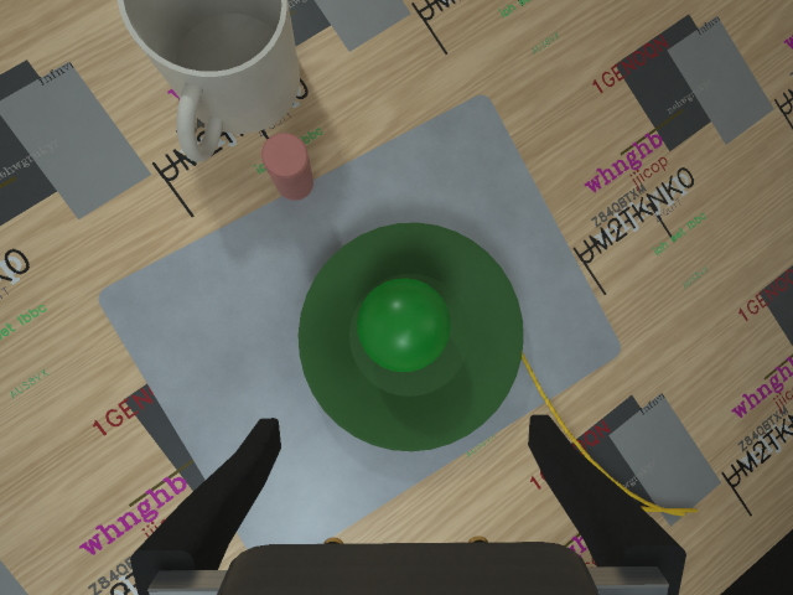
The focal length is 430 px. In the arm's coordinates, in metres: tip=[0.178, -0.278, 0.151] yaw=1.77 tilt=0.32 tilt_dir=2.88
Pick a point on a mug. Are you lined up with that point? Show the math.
Mug: at (213, 48)
Spot straight below the gripper: (374, 373)
Offset right in the picture ≈ -0.114 m
Offset up in the picture ≈ 0.241 m
Picture right, in the arm's axes = (cos(yaw), sin(yaw)) = (cos(1.77), sin(1.77)) = (-0.198, 0.980)
Picture up, in the arm's axes = (-sin(yaw), cos(yaw)) = (-0.980, -0.198)
Move = offset right × picture right + offset up × picture up = -0.114 × (-0.198, 0.980) + 0.241 × (-0.980, -0.198) = (-0.214, -0.159) m
New position = tip + move = (0.178, -0.278) + (-0.214, -0.159) = (-0.036, -0.437) m
Length of the move = √((-0.214)² + (-0.159)²) = 0.267 m
Lined up (within 0.02 m)? 0.267 ≥ 0.02, so no
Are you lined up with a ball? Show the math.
Ball: at (403, 325)
Spot straight below the gripper: (374, 373)
Offset right in the picture ≈ 0.013 m
Offset up in the picture ≈ 0.039 m
Picture right, in the arm's axes = (cos(yaw), sin(yaw)) = (cos(1.77), sin(1.77)) = (-0.198, 0.980)
Picture up, in the arm's axes = (-sin(yaw), cos(yaw)) = (-0.980, -0.198)
Move = offset right × picture right + offset up × picture up = 0.013 × (-0.198, 0.980) + 0.039 × (-0.980, -0.198) = (-0.041, 0.005) m
New position = tip + move = (0.178, -0.278) + (-0.041, 0.005) = (0.137, -0.273) m
Length of the move = √((-0.041)² + 0.005²) = 0.041 m
Lined up (within 0.02 m)? 0.041 ≥ 0.02, so no
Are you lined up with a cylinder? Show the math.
Cylinder: at (288, 165)
Spot straight below the gripper: (374, 373)
Offset right in the picture ≈ -0.056 m
Offset up in the picture ≈ 0.139 m
Picture right, in the arm's axes = (cos(yaw), sin(yaw)) = (cos(1.77), sin(1.77)) = (-0.198, 0.980)
Picture up, in the arm's axes = (-sin(yaw), cos(yaw)) = (-0.980, -0.198)
Move = offset right × picture right + offset up × picture up = -0.056 × (-0.198, 0.980) + 0.139 × (-0.980, -0.198) = (-0.125, -0.082) m
New position = tip + move = (0.178, -0.278) + (-0.125, -0.082) = (0.053, -0.360) m
Length of the move = √((-0.125)² + (-0.082)²) = 0.149 m
Lined up (within 0.02 m)? 0.149 ≥ 0.02, so no
